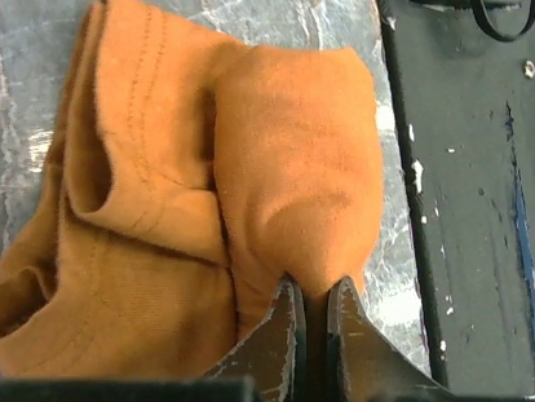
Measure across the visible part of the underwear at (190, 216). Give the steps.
Actual span ≈ 9.0 cm
Opposite edges: (42, 179), (367, 260)
Span in pixels = √((367 - 42)² + (260 - 179)²) = 335 px
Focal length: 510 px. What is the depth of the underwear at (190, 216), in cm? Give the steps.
Depth = focal length · actual span / span in pixels = 510 · 9.0 / 335 = 13.7 cm
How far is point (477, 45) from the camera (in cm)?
22.5
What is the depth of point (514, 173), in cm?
23.7
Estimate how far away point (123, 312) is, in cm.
13.8
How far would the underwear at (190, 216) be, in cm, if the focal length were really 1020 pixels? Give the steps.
Depth = focal length · actual span / span in pixels = 1020 · 9.0 / 335 = 27.4 cm
